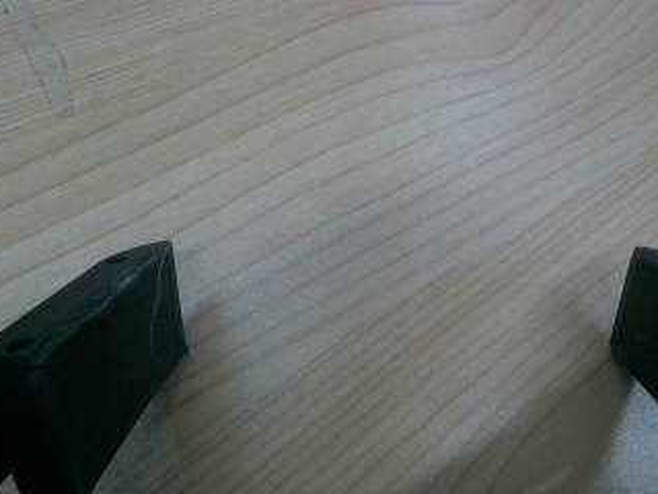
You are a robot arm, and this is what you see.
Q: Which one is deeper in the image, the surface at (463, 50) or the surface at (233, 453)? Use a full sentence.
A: Between the surface at (233, 453) and the surface at (463, 50), the greater distance from the camera belongs to the surface at (463, 50).
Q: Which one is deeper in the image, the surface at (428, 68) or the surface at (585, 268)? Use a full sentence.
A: Between the surface at (585, 268) and the surface at (428, 68), the greater distance from the camera belongs to the surface at (428, 68).
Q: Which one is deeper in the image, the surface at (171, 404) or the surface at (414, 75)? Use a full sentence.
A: Between the surface at (414, 75) and the surface at (171, 404), the greater distance from the camera belongs to the surface at (414, 75).
